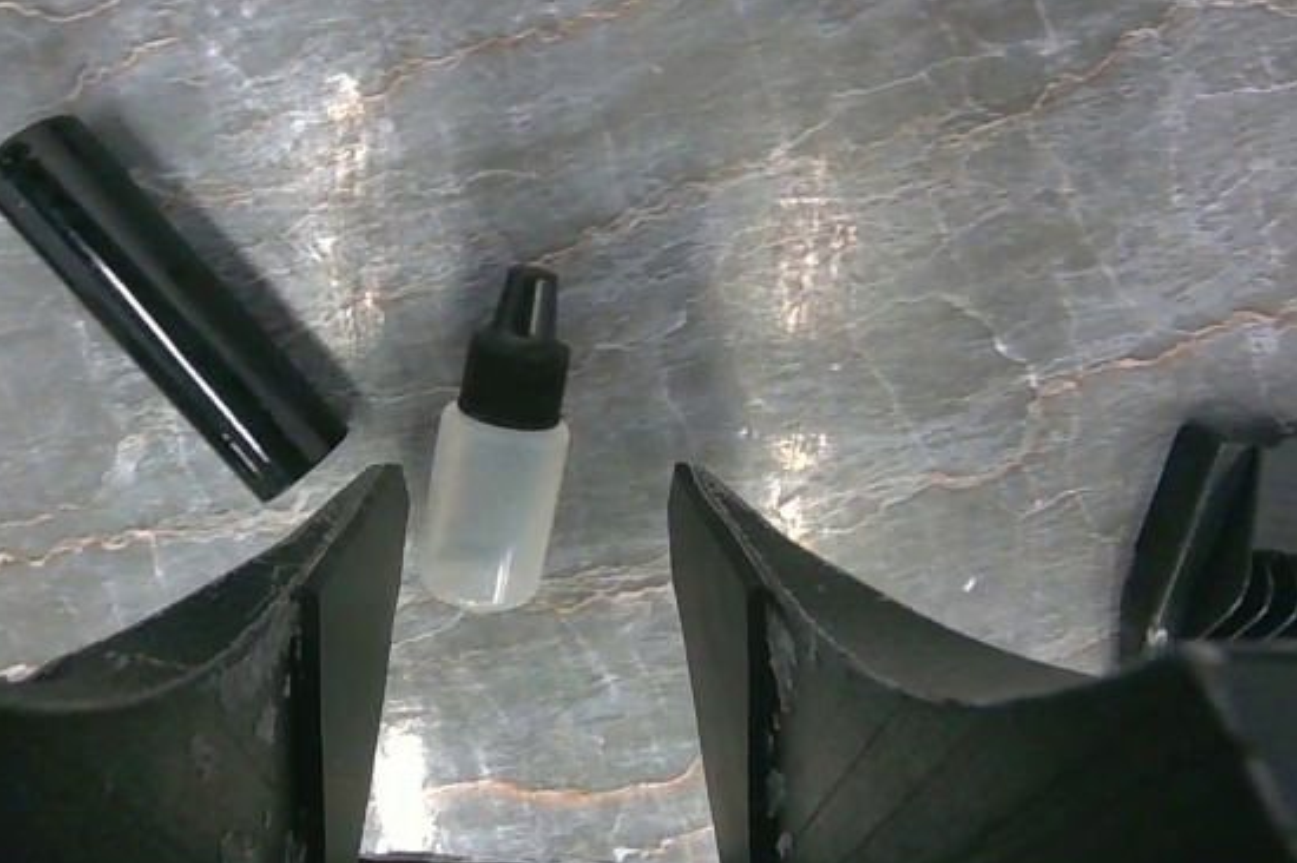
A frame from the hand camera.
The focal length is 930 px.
From the image, the width of the bottle seen at (503, 439) is estimated at 0.8 in.
The camera depth at the bottle seen at (503, 439) is 5.6 in.
The actual length of the bottle seen at (503, 439) is close to 2.2 in.
